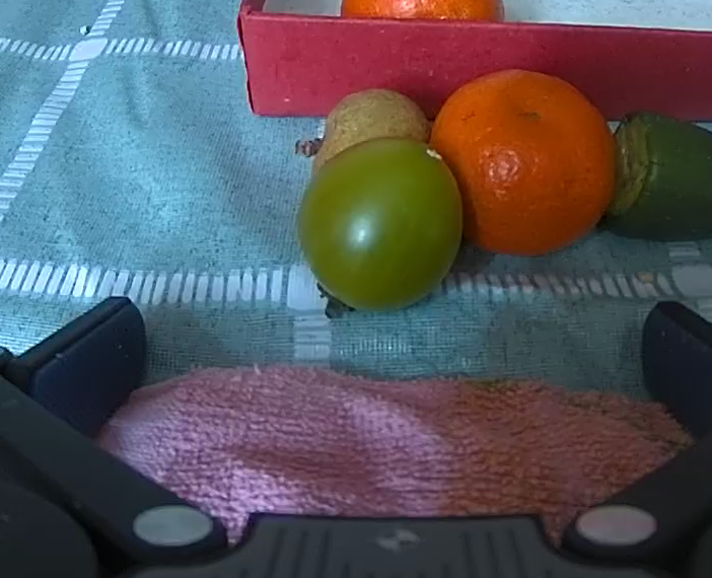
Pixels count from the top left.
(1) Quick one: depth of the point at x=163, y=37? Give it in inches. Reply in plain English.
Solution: From the viewpoint of this photo, the point at x=163, y=37 is 9.8 in away.
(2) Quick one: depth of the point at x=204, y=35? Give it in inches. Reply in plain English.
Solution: From the viewpoint of this photo, the point at x=204, y=35 is 9.8 in away.
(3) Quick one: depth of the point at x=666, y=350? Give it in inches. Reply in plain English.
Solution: From the viewpoint of this photo, the point at x=666, y=350 is 5.0 in away.
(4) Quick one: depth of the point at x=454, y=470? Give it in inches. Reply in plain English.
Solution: From the viewpoint of this photo, the point at x=454, y=470 is 4.7 in away.
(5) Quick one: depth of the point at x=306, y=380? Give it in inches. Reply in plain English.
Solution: From the viewpoint of this photo, the point at x=306, y=380 is 5.4 in away.
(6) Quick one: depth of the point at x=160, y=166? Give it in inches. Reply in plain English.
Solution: From the viewpoint of this photo, the point at x=160, y=166 is 7.9 in away.
